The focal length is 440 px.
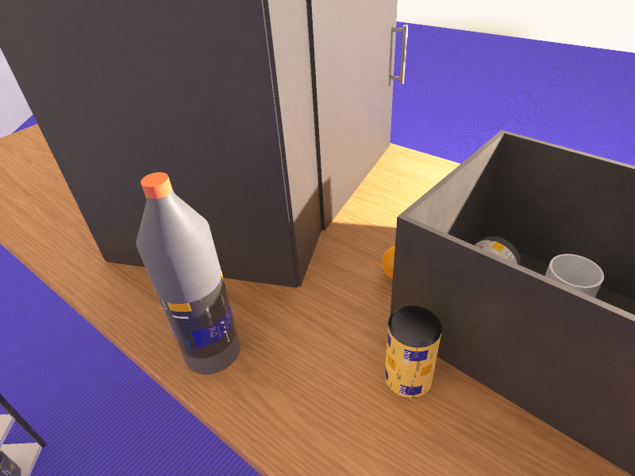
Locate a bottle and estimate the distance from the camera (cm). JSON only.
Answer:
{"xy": [186, 278], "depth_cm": 53.4}

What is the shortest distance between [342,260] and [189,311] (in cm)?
34.1

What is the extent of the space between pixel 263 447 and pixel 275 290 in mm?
275

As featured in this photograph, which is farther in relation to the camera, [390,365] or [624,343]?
[390,365]

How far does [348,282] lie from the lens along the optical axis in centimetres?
78.6

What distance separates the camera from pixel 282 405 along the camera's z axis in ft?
2.007

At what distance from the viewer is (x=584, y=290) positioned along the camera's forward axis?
0.633m

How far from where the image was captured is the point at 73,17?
21.97 inches

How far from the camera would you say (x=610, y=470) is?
0.524m

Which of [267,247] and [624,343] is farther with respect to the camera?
[267,247]

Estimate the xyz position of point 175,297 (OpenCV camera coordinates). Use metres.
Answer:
(-0.177, 0.073, 0.551)

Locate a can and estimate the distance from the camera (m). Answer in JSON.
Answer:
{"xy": [411, 351], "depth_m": 0.539}

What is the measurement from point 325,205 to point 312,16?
1.123ft

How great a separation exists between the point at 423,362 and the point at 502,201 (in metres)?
0.375

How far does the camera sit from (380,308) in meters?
0.737

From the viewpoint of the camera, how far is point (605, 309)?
434 mm

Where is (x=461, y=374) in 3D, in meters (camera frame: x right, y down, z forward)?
(0.206, 0.194, 0.634)

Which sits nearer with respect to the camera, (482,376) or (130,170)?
(482,376)

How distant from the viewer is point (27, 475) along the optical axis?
139.1cm
